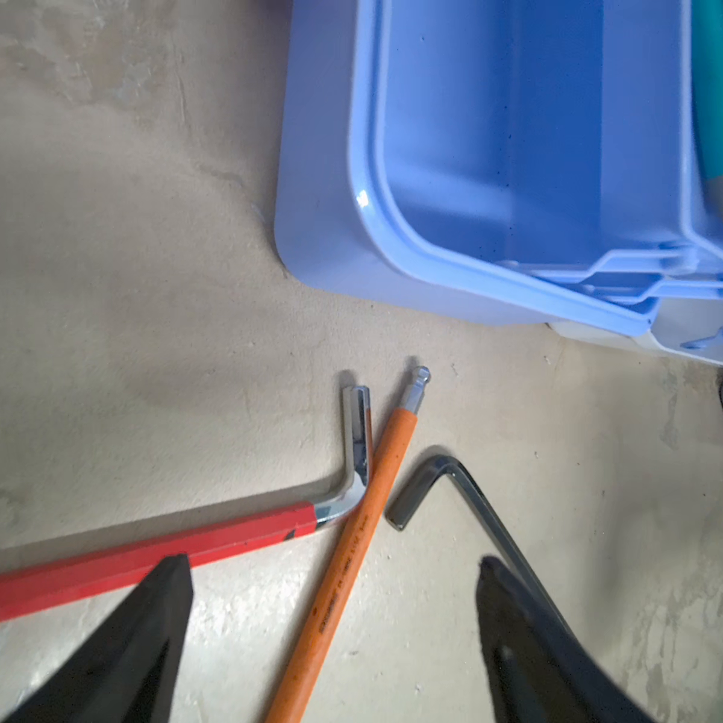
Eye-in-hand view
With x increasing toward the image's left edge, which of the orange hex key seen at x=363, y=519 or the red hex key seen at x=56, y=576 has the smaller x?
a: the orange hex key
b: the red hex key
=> a: the orange hex key
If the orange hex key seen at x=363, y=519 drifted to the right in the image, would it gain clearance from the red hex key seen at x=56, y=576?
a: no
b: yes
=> b: yes
